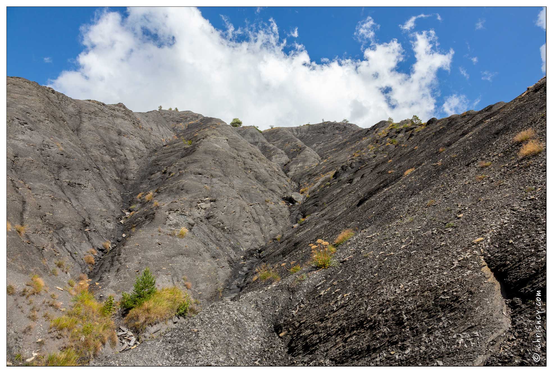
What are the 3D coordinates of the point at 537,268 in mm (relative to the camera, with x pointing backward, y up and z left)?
(-8797, -2462, -7824)

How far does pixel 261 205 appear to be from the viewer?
3597cm

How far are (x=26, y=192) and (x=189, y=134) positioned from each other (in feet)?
125

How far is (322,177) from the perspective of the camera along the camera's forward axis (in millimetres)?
46844

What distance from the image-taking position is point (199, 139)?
1923 inches

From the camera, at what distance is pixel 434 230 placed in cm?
1422

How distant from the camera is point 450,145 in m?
26.2

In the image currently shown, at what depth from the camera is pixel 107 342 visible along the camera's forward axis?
44.4 feet

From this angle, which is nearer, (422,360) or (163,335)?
(422,360)

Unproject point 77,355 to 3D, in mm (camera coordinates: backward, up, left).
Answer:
(-12188, -7032, 8282)

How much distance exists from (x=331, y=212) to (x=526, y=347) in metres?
21.4

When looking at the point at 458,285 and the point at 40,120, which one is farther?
the point at 40,120

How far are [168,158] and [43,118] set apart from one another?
48.9 feet

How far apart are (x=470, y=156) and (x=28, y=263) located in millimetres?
28489

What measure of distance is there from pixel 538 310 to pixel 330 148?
209ft

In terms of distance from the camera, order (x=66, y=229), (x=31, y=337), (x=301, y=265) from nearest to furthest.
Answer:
(x=31, y=337) < (x=301, y=265) < (x=66, y=229)

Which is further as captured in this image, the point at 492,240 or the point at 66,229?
the point at 66,229

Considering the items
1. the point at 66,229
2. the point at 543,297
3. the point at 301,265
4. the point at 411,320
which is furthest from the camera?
the point at 66,229

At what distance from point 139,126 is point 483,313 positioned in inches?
2126

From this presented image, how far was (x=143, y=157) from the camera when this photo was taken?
43.9 metres

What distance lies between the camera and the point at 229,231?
2983 cm

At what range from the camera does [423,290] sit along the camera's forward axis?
10547 mm

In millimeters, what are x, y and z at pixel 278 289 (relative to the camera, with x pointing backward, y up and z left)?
(-16406, -5755, -110)
